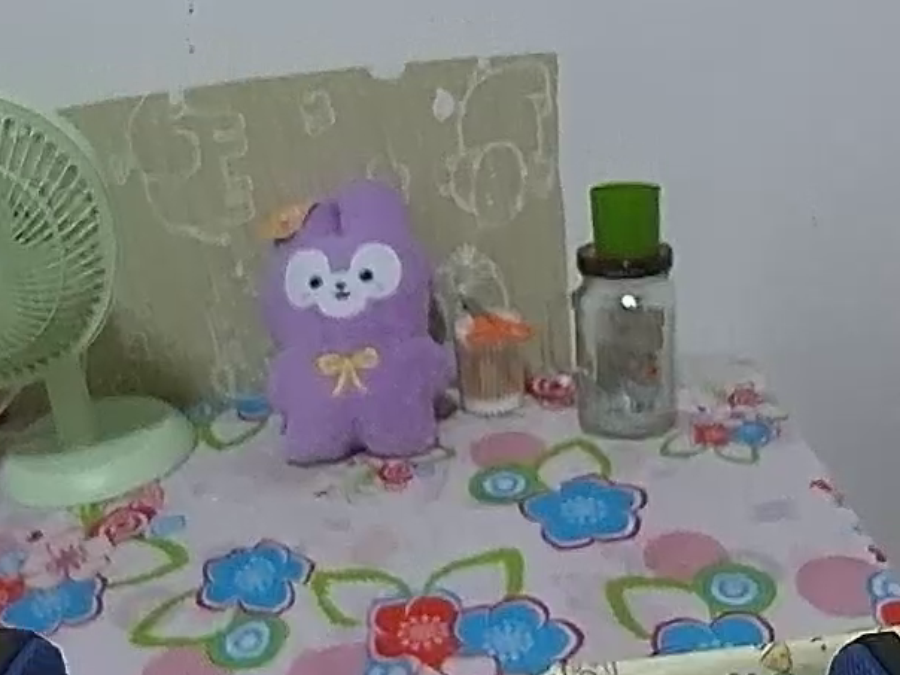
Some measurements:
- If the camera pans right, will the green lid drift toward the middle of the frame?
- yes
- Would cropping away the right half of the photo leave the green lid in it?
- no
